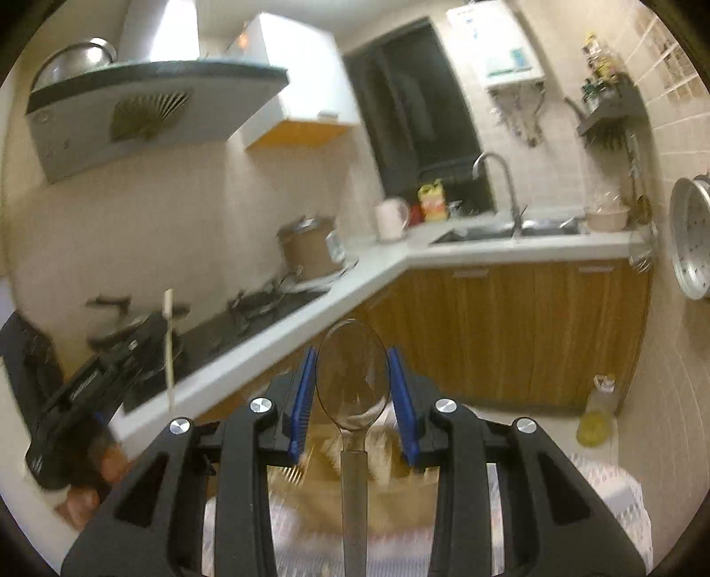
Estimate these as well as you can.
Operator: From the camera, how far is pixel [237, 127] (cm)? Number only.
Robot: 104.2
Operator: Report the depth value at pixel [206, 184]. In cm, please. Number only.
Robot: 110.1
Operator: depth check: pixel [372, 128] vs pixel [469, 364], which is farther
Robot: pixel [372, 128]
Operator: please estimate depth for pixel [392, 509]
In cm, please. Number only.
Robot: 21.3
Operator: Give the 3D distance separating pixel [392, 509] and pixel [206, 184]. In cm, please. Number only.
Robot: 139.3
